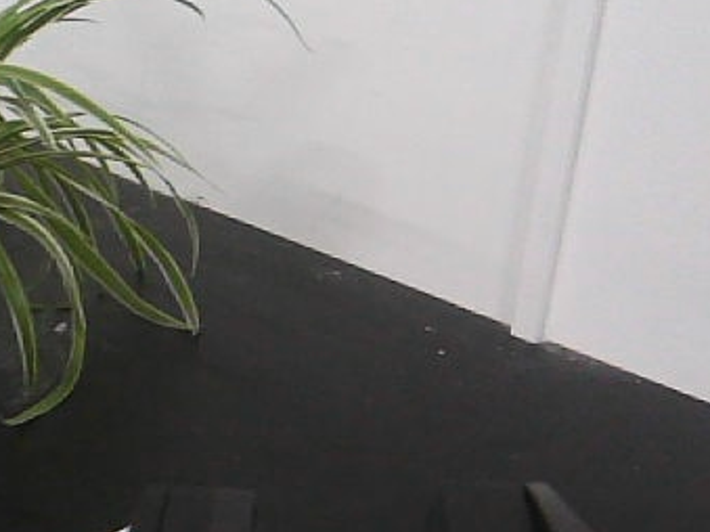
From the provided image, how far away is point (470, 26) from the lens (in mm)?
851

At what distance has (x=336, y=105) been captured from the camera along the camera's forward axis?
954 millimetres

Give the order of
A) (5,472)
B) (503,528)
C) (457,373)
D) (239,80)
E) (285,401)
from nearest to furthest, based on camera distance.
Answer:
(503,528) < (5,472) < (285,401) < (457,373) < (239,80)

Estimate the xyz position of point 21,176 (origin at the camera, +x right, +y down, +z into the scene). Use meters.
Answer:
(-0.244, -0.065, 0.761)

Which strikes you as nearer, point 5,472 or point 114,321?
point 5,472

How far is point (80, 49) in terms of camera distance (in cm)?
114.4

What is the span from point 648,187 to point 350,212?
0.292 metres

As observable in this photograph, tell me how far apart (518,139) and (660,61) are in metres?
0.132

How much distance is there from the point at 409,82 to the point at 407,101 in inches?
0.65

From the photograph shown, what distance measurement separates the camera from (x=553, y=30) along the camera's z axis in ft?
2.660

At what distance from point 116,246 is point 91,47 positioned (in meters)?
0.274

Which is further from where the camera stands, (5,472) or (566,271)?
(566,271)

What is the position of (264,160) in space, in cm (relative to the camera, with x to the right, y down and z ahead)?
(-8.9, -10.5, 102.8)

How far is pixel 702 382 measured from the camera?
82.6 centimetres

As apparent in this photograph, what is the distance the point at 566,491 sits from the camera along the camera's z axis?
69.6 centimetres

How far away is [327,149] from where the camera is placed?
97.8cm

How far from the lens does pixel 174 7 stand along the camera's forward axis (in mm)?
1037

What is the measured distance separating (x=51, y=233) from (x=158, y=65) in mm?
418

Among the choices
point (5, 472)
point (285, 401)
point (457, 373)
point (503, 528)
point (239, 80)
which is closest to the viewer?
point (503, 528)

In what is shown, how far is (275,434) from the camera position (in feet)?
2.401

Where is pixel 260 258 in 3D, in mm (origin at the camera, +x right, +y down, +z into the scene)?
(-91, -7, 1000)

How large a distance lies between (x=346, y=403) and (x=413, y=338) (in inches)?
4.97
